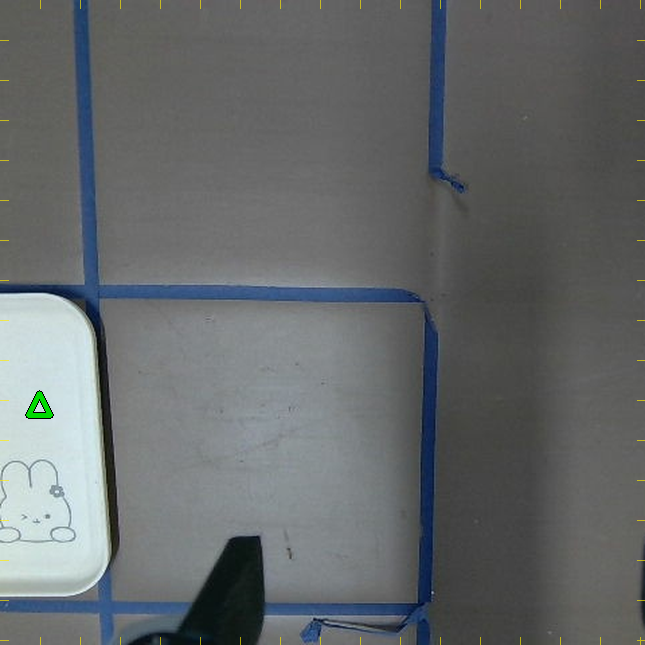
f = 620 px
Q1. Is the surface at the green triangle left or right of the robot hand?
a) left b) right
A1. a)

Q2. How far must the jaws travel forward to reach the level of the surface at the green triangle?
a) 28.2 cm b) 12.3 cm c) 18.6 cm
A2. a)

